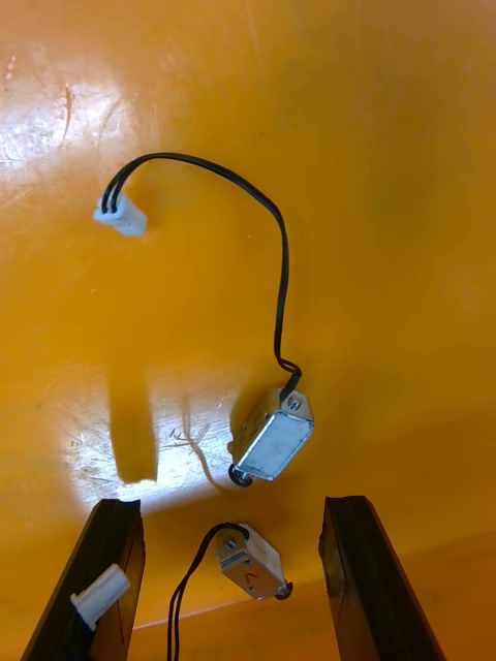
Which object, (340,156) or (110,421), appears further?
(110,421)

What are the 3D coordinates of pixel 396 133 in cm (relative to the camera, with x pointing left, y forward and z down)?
(-3.0, 7.6, -3.5)

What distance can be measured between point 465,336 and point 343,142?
0.179 ft

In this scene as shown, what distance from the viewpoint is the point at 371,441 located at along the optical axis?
0.11 meters

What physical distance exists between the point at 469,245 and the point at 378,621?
0.243 ft

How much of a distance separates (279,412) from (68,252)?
5.6 centimetres

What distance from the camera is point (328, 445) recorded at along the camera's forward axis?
0.353ft

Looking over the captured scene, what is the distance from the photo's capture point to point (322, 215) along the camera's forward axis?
81 mm

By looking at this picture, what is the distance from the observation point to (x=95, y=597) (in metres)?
0.07

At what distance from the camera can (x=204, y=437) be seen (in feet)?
0.34

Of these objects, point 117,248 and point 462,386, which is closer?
point 117,248

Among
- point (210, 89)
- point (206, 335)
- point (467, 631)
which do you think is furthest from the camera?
point (467, 631)

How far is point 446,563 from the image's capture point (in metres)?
0.13

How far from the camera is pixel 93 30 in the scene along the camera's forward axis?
0.216 feet

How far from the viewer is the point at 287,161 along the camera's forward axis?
0.251 ft

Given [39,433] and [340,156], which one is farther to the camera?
[39,433]

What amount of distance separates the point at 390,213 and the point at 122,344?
63 millimetres

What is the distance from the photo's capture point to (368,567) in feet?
0.26

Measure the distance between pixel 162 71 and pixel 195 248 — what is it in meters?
0.03

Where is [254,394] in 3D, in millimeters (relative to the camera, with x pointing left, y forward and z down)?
(-4, 99, 18)

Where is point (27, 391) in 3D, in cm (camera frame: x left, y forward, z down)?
(4.9, 9.4, 1.7)

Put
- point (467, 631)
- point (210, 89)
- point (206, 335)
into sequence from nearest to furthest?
point (210, 89), point (206, 335), point (467, 631)

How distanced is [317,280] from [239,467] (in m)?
0.05
